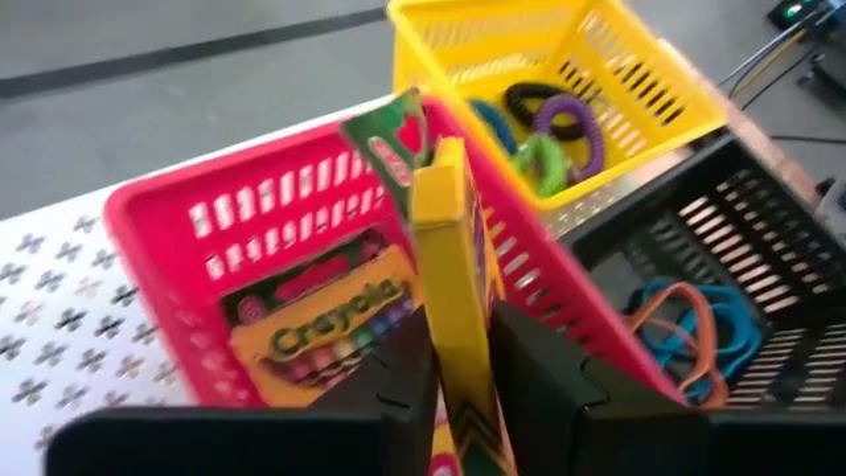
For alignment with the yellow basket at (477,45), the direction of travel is right.
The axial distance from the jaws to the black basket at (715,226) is 5.6in.
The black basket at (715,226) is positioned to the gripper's right.
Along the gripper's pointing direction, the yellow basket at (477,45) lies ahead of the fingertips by 6.1in.
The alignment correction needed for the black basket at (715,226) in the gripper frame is 6.3in to the right and 0.8in down.
